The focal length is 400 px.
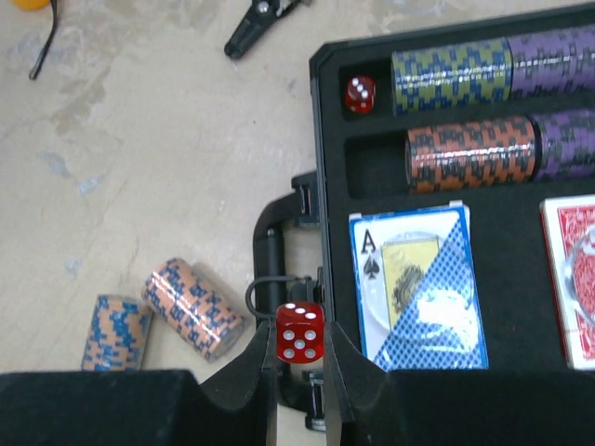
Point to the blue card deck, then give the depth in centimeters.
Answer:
(416, 297), 21.6 centimeters

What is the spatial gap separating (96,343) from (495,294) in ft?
0.849

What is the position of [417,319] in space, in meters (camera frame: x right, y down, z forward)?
(0.065, 0.052, 0.215)

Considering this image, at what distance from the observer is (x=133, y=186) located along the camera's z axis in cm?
34.0

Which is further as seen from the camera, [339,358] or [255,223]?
[255,223]

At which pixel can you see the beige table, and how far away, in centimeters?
[93,186], 34.8 centimeters

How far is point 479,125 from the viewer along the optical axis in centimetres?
22.6

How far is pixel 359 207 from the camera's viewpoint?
24.3 centimetres

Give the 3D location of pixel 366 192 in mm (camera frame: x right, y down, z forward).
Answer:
(46, -20, 264)

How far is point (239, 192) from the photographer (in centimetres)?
32.0

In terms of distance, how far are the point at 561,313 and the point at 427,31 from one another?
0.616ft

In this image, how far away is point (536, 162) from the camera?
0.216 meters

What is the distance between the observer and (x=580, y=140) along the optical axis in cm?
21.1

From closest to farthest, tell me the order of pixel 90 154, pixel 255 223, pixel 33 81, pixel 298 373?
1. pixel 298 373
2. pixel 255 223
3. pixel 90 154
4. pixel 33 81

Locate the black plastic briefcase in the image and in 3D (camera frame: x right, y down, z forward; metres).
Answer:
(321, 111), at (0.016, -0.072, 0.263)

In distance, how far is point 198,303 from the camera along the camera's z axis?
0.271 meters

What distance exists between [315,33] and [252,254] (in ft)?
0.614

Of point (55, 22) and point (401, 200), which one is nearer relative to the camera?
point (401, 200)

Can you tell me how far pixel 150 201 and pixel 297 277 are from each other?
14.8 cm

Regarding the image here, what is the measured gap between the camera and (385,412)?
0.136 ft
